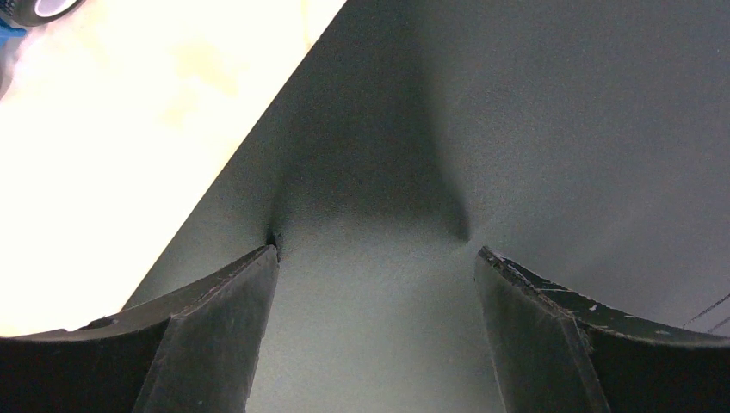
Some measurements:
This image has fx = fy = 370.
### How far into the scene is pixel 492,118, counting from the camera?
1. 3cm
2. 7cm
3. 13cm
3.

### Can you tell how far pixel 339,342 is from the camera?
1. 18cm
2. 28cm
1.

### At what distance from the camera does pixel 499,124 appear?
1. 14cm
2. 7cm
1.

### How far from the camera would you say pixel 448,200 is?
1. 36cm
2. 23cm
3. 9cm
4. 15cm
4.

